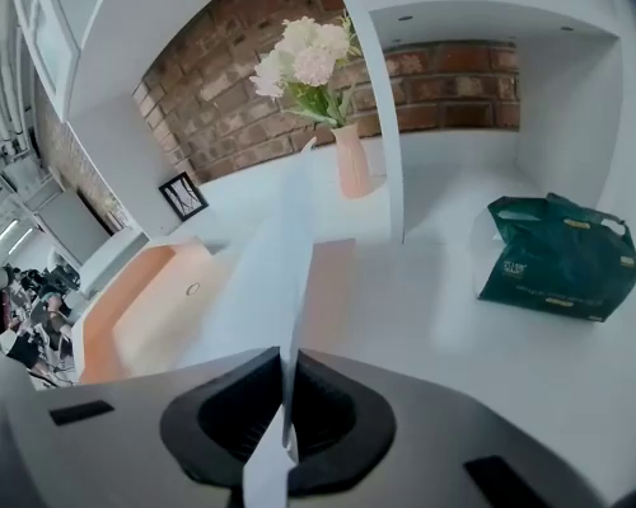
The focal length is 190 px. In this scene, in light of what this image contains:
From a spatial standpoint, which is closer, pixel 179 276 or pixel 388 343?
pixel 388 343

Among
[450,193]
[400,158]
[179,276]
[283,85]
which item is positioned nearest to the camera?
[400,158]

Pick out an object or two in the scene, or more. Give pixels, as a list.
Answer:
- green bag [559,260]

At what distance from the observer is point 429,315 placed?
6.86 inches

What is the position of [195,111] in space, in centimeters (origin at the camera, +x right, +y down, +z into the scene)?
(-37.2, -46.6, 45.2)

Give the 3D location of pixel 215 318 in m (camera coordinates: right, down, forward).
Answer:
(-0.137, 0.089, 0.231)

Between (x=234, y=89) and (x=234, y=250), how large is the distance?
45.0cm

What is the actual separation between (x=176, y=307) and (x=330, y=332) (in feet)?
0.871

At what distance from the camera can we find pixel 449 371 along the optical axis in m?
0.134

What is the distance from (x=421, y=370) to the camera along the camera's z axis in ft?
0.467

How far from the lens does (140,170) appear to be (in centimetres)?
44.1

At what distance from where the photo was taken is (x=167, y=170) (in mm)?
533

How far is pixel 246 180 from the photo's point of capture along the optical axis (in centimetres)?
51.5

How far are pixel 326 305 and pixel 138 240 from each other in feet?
4.018

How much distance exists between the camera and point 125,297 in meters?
0.303

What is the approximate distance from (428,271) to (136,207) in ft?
2.469

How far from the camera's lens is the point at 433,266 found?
21.0cm

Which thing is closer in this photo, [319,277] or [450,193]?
[319,277]
